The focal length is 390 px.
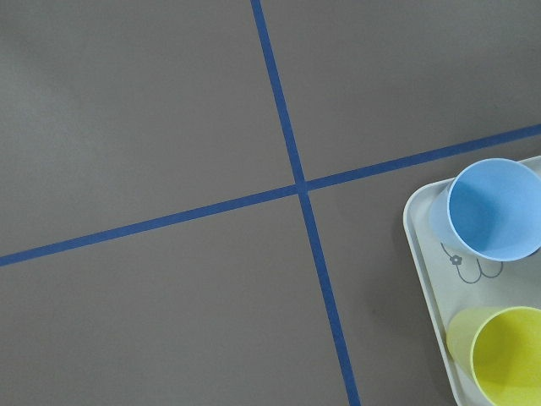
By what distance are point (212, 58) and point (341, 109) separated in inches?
5.84

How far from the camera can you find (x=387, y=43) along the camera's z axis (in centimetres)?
40.6

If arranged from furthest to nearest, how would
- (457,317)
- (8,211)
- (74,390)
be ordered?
(8,211), (74,390), (457,317)

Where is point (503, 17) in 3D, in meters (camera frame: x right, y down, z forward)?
(0.238, -0.192, 0.399)

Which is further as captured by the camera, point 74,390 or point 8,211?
point 8,211

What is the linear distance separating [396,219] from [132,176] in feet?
0.887

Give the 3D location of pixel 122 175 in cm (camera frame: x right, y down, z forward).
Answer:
(-15.4, -3.1, 41.0)

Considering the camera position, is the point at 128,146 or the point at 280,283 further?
the point at 128,146

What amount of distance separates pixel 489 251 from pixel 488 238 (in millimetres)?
27

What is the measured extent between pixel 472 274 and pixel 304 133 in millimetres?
210

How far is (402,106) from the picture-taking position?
1.298 feet

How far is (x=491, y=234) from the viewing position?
14.04 inches

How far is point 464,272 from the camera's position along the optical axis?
36.7 cm

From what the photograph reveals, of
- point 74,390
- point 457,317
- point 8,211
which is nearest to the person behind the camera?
point 457,317

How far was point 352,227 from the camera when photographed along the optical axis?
383 mm

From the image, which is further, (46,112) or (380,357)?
(46,112)

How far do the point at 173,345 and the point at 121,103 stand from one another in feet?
0.844

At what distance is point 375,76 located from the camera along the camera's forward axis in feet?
1.320

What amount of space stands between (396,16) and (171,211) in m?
0.310

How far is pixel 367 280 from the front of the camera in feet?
1.230

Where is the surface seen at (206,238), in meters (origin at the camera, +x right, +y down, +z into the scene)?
(-0.064, 0.034, 0.394)

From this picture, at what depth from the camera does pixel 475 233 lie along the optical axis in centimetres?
36.8

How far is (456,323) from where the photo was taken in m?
0.342
